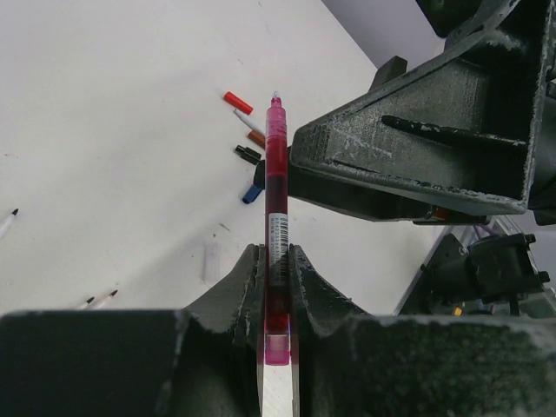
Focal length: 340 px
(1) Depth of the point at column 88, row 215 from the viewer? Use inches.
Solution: 12.9 inches or so.
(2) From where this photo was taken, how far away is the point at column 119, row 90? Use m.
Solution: Roughly 0.393 meters.
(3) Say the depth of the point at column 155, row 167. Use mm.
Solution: The camera is 380 millimeters from the point at column 155, row 167.
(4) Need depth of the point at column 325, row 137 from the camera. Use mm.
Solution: Roughly 114 millimeters from the viewpoint.
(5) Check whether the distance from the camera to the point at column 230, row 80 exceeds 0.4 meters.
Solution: yes
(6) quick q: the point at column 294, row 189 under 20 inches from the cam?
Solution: yes
